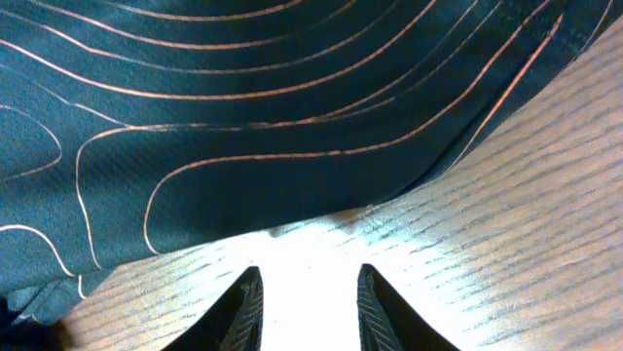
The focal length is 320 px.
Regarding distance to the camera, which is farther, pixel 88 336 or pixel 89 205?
pixel 88 336

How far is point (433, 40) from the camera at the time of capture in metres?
0.092

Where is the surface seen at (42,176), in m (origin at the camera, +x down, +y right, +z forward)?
(0.001, -0.094, 0.110)

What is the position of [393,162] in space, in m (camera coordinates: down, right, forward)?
(-0.004, 0.027, 0.101)

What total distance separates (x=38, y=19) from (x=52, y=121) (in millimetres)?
32

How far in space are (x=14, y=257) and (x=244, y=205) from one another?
9.0 cm

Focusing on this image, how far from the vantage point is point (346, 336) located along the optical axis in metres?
0.123

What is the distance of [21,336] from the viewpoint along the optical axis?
0.434ft

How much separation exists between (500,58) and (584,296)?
0.091 m

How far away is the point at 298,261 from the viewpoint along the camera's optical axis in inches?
4.53

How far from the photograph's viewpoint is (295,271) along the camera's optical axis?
0.116m

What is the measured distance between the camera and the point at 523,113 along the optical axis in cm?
9.6

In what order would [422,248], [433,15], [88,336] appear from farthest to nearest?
[88,336], [422,248], [433,15]

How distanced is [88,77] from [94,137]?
0.020 metres

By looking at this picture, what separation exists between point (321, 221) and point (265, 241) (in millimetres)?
22

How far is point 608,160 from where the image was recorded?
0.322ft

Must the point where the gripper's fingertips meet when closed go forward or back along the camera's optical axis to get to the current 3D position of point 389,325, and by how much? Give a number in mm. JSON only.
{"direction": "back", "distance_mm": 34}

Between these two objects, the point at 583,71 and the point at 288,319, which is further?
the point at 288,319

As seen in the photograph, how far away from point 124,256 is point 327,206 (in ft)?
0.252

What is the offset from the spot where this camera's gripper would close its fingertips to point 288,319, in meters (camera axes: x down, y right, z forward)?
(0.021, -0.008, 0.027)

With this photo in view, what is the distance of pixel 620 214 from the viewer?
103 mm

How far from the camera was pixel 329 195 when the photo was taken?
0.106m

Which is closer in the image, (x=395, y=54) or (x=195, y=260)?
(x=395, y=54)

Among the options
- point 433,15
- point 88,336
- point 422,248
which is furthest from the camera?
point 88,336

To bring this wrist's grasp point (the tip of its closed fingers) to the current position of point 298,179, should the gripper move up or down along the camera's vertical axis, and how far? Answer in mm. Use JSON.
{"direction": "up", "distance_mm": 33}

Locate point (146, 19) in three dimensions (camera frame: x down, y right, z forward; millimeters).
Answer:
(-47, -49, 95)

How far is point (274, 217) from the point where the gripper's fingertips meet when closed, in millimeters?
27
